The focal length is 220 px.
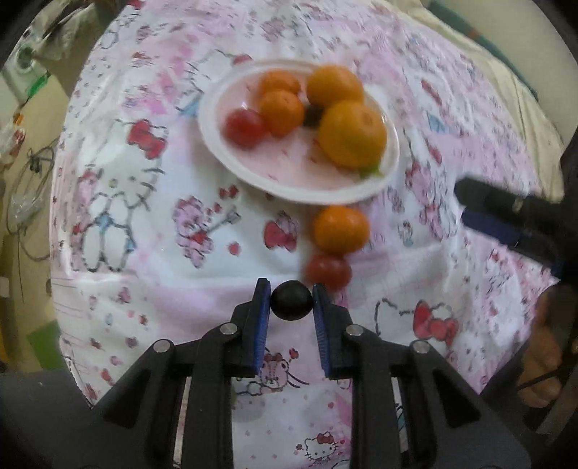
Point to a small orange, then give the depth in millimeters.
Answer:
(340, 229), 150 millimeters

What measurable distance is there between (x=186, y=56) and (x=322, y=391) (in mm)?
371

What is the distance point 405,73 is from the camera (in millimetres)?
266

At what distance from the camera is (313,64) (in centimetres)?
21.4

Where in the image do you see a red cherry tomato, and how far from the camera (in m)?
(328, 271), 0.150 m

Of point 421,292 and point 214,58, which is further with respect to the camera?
point 214,58

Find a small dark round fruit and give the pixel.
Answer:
(292, 300)

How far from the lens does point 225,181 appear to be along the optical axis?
0.170 metres

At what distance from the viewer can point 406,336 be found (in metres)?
0.154

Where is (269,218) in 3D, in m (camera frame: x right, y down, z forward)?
(-0.016, -0.010, 0.169)

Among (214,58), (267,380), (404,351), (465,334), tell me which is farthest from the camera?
(214,58)

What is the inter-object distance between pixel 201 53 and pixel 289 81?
0.137 metres

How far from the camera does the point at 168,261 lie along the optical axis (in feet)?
0.452

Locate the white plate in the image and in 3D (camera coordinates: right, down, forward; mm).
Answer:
(231,158), at (-44, -55, 157)

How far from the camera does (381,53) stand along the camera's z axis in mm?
293

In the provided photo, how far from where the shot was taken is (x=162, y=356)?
0.190 feet

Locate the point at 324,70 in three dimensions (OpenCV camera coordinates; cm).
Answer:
(3.5, -16.4, 18.1)

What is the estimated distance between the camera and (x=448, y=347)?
14.1cm

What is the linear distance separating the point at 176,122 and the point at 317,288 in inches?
7.31

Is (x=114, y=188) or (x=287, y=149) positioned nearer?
(x=114, y=188)

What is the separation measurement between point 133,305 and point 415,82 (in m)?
0.464
